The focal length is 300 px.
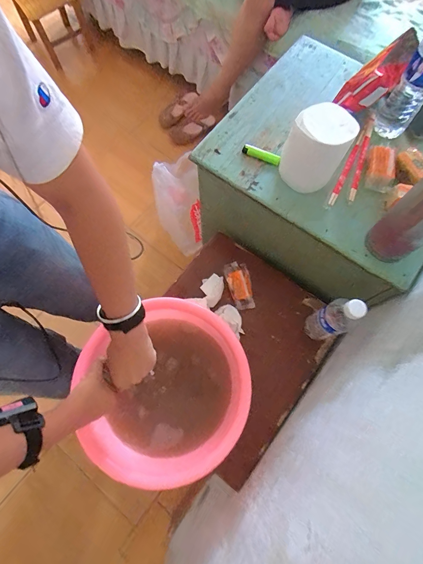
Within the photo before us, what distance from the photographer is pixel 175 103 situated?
1.52 metres

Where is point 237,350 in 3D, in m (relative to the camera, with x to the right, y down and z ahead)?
(0.050, 0.134, 0.588)

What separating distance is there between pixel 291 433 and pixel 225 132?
24.98 inches

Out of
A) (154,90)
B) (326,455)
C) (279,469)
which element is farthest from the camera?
(154,90)

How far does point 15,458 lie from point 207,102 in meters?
1.61

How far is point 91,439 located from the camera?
0.55 meters

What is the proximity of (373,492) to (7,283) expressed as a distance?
0.56 metres

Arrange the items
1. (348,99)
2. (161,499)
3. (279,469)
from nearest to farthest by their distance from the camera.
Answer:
1. (279,469)
2. (348,99)
3. (161,499)

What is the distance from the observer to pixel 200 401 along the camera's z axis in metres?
0.63

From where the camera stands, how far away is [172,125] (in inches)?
58.47

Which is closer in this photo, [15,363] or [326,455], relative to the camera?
[326,455]

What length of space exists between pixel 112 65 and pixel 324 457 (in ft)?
6.78

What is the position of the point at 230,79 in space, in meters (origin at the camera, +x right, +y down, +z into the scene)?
(0.085, -0.907, 1.351)

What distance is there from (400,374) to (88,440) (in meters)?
0.52

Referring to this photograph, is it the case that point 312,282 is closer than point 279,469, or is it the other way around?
point 279,469

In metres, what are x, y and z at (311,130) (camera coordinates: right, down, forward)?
(0.162, -0.245, 0.488)

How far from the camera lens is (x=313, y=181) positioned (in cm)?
59.9

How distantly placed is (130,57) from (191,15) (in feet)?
1.80

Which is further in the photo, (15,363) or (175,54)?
(175,54)

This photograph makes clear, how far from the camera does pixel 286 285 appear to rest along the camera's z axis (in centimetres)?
76.2

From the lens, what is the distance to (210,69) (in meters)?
1.38

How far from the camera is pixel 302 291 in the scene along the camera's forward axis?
0.74 m

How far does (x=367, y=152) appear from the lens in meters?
0.61
